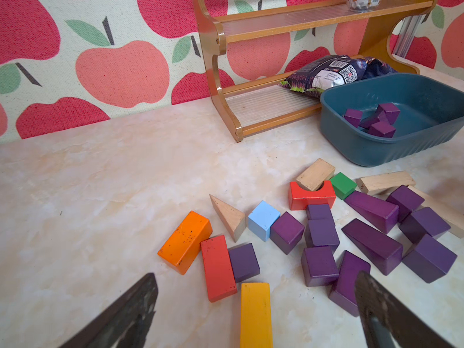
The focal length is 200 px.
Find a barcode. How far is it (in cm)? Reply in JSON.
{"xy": [337, 64], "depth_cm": 41.5}
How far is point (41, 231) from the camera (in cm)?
26.8
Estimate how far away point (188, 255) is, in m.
0.221
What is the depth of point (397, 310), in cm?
6.8
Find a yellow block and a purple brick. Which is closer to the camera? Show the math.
Yellow block: pixel (255, 335), depth ≈ 17.4 cm
Purple brick: pixel (381, 249), depth ≈ 21.6 cm
Comparison: 17.4 < 21.6
Closer: yellow block
